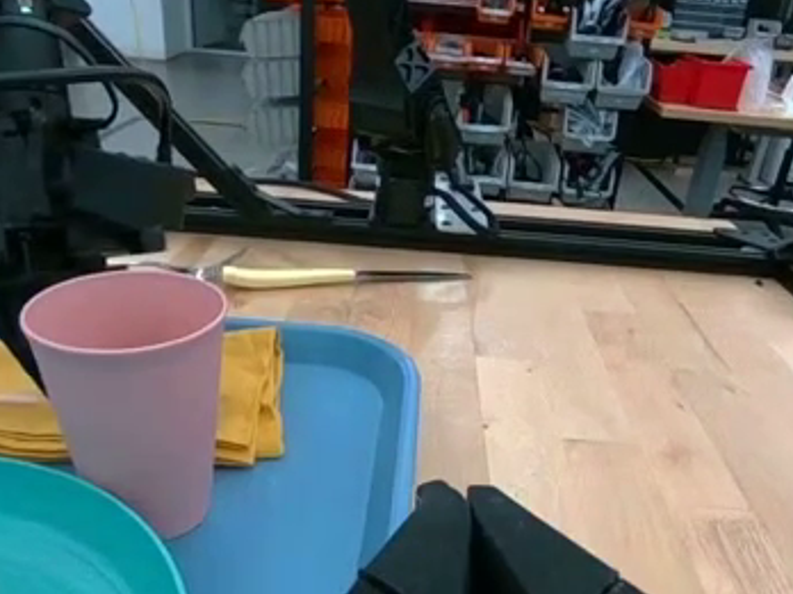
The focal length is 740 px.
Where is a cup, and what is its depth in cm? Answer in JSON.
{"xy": [124, 326], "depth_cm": 35.5}
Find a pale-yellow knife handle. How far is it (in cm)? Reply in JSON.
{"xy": [240, 278], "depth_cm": 61.4}
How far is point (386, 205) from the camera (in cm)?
71.0
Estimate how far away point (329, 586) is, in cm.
33.6
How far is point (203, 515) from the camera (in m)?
0.369
